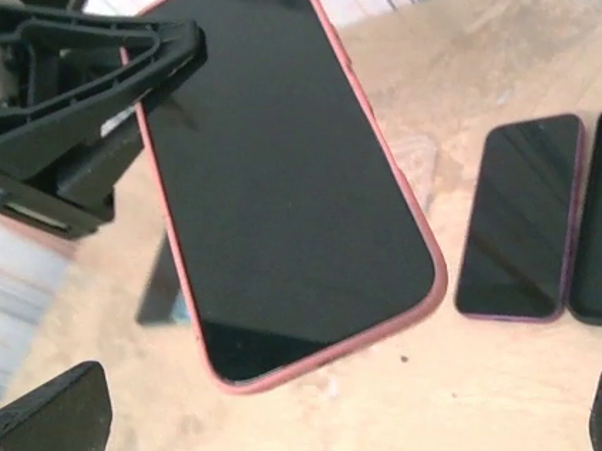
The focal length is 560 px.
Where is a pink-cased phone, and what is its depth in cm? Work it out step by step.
Position in the image: (286, 160)
Edge pixels: (165, 212), (373, 117)
Size in pixels = √((373 − 165)² + (212 − 117)²) = 229 px
Actual size ≈ 7.2 cm
Depth = focal length × actual size / size in pixels = 560 × 7.2 / 229 = 17.6 cm
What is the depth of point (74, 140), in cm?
19.6
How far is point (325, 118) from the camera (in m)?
0.17
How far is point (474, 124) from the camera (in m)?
0.45
